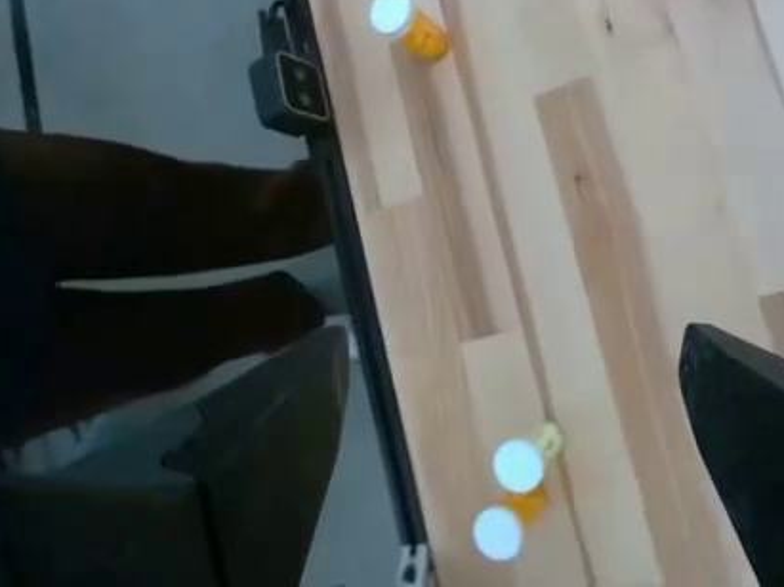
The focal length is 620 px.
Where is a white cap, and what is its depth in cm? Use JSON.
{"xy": [496, 526], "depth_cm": 31.9}
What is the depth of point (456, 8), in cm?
41.3
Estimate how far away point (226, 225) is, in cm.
89.5
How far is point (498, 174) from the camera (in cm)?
39.6
